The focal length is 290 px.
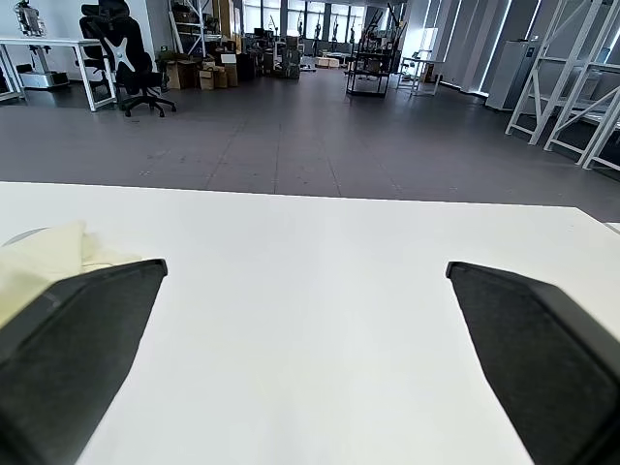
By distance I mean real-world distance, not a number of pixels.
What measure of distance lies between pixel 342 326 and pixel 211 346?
10.3 cm

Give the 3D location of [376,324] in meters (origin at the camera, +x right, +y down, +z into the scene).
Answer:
(0.056, 0.064, 0.248)

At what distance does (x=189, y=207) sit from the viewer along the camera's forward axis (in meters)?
0.381

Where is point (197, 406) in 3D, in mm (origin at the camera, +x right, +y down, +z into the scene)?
(-69, 97, 181)

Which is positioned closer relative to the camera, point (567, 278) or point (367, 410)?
point (367, 410)

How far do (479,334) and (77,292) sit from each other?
0.332 feet

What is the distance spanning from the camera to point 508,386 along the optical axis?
7.1cm

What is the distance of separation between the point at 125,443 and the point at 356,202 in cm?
36.1

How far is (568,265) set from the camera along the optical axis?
0.348 m

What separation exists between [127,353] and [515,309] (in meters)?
0.100

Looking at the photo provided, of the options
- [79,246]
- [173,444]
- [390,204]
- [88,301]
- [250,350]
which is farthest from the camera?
[390,204]

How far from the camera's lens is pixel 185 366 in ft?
0.662

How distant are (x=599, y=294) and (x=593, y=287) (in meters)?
0.011

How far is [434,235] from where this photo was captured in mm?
376

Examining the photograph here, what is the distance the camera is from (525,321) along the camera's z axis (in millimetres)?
65

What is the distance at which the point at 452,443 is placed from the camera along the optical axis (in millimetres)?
176

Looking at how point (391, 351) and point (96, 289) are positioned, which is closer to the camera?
point (96, 289)

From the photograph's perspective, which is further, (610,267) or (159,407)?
(610,267)

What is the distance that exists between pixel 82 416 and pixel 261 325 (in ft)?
0.581

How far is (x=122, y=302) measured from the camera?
0.079 metres

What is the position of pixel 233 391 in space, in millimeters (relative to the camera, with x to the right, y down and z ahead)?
(-49, 93, 191)

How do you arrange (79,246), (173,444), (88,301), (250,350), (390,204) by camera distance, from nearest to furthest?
(88,301) < (173,444) < (250,350) < (79,246) < (390,204)

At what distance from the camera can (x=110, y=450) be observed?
0.513ft
